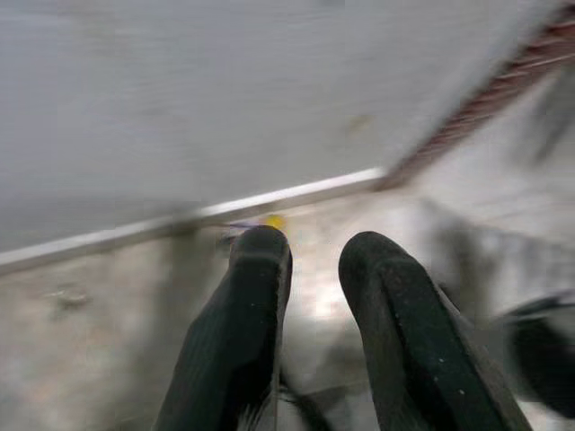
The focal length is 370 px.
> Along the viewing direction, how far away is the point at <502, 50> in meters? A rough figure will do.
0.30
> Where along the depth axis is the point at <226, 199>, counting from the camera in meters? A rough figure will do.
0.58
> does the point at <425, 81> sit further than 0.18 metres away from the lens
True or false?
True.
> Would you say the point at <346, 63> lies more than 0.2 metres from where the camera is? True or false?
True.
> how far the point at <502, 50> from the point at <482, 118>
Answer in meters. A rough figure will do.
0.09
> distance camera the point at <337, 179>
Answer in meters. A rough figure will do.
0.59
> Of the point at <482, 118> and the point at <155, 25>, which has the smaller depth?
point at <155, 25>
